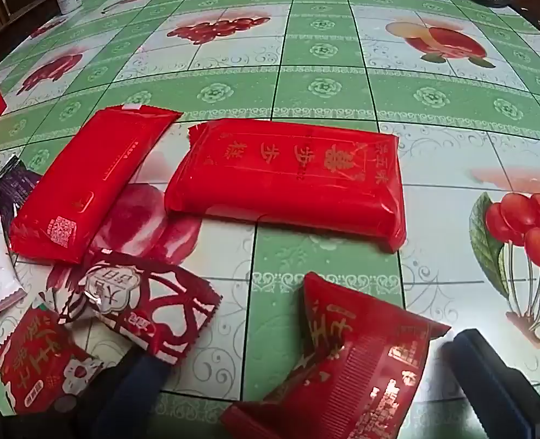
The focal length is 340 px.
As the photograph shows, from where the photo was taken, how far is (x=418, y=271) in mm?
122

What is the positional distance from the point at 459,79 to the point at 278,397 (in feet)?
0.757

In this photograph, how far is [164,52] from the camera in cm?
25.2

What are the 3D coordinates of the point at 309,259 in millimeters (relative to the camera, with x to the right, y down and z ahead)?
(16, 16, 130)

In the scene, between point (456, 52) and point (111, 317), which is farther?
point (456, 52)

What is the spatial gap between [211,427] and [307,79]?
0.647 ft

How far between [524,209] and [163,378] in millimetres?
176

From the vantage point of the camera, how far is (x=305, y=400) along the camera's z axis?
78 mm

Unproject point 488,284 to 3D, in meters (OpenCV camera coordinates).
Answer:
(0.089, 0.026, 0.114)

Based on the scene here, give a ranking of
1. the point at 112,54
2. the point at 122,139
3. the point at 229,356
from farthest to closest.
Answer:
the point at 112,54 > the point at 122,139 > the point at 229,356

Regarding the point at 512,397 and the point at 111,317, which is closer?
the point at 512,397

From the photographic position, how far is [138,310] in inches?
3.85

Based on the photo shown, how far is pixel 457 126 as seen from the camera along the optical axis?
0.549ft

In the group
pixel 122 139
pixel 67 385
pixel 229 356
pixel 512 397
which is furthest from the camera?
pixel 122 139

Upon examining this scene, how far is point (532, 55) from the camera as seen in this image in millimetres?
227

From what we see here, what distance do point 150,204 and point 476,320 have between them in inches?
6.00

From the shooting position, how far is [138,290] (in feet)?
0.334

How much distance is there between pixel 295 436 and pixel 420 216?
0.338ft

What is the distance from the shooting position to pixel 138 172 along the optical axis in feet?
0.556

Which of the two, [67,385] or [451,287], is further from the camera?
[451,287]

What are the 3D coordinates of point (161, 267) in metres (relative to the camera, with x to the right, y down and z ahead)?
(-0.037, 0.016, 0.110)

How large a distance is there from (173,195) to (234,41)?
0.574ft

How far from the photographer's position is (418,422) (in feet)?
0.293
